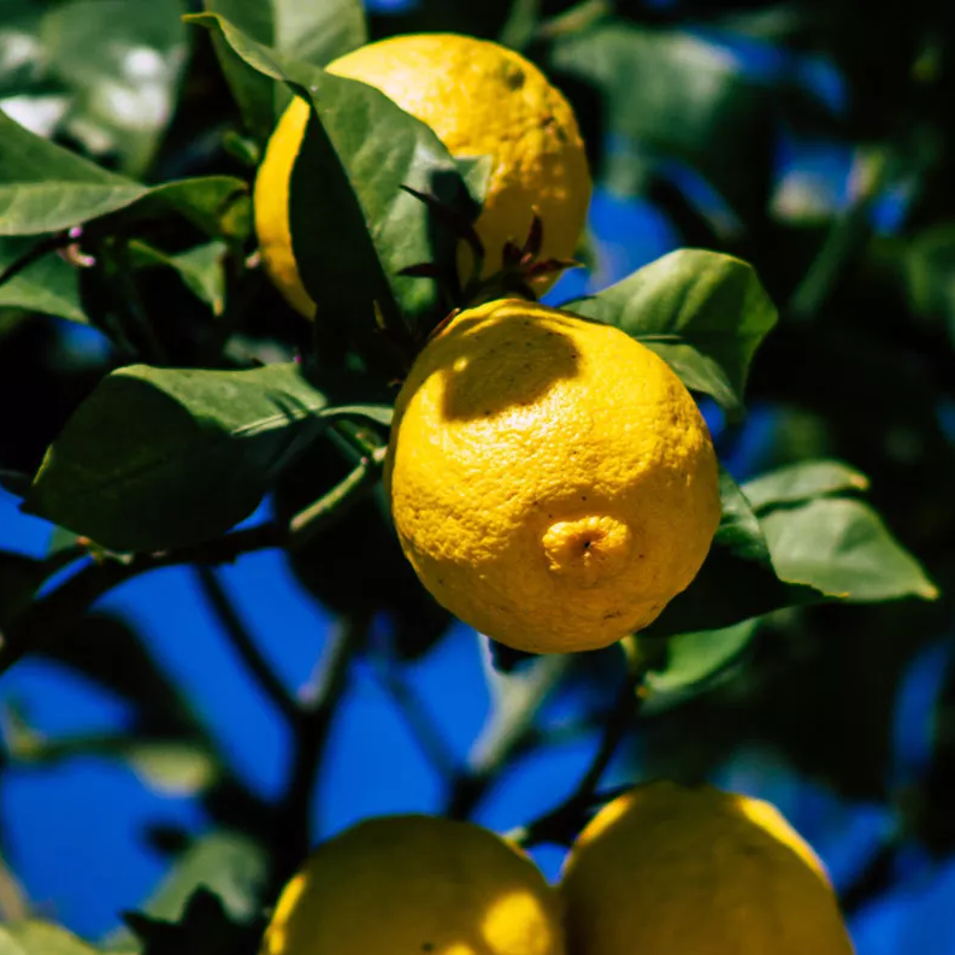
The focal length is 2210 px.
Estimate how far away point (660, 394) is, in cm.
41.9
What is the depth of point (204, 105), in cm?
66.8
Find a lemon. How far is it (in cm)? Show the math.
Location: (548, 478)
Edges: (457, 317), (638, 629)
Size in the image = sqrt((638 - 457)^2 + (629 - 317)^2) = 361 px
Real size: about 6.8 cm
Distance from the camera = focal length * real size / size in the image = 2210 * 6.8 / 361 = 41.6 cm
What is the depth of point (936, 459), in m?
0.76
